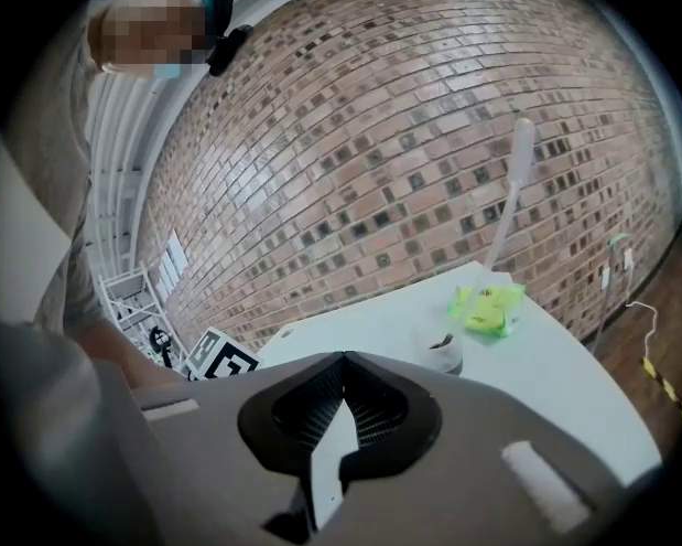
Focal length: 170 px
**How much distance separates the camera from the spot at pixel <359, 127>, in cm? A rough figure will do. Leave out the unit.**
41

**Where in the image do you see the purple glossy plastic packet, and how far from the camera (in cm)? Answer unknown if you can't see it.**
unknown

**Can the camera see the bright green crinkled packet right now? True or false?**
true

